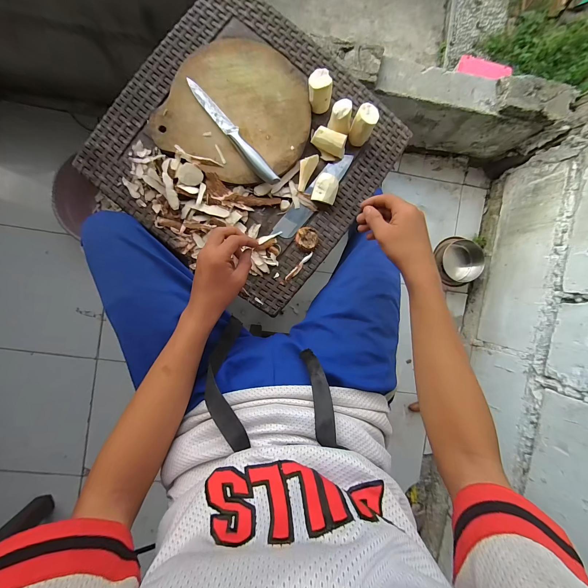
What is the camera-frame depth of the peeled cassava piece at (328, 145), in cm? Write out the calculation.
Edge pixels: (310, 141), (346, 140)
True size across the view ~ 6.3 cm
Size in pixels = sqrt((346 - 310)**2 + (141 - 140)**2) = 36 px
Focal length ~ 260 px
Distance = focal length * true size / size in pixels = 260 * 6.3 / 36 = 45.5 cm
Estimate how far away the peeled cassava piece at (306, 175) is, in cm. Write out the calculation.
Edge pixels: (317, 154), (298, 191)
True size across the view ~ 7.3 cm
Size in pixels = sqrt((317 - 298)**2 + (191 - 154)**2) = 42 px
Distance = focal length * true size / size in pixels = 260 * 7.3 / 42 = 45.2 cm
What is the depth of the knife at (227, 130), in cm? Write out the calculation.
Edge pixels: (186, 79), (274, 184)
True size across the view ~ 22.9 cm
Size in pixels = sqrt((274 - 186)**2 + (184 - 79)**2) = 137 px
Distance = focal length * true size / size in pixels = 260 * 22.9 / 137 = 43.5 cm
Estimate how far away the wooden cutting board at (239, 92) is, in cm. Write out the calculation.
Edge pixels: (174, 77), (306, 144)
True size across the view ~ 25.4 cm
Size in pixels = sqrt((306 - 174)**2 + (144 - 77)**2) = 148 px
Distance = focal length * true size / size in pixels = 260 * 25.4 / 148 = 44.6 cm
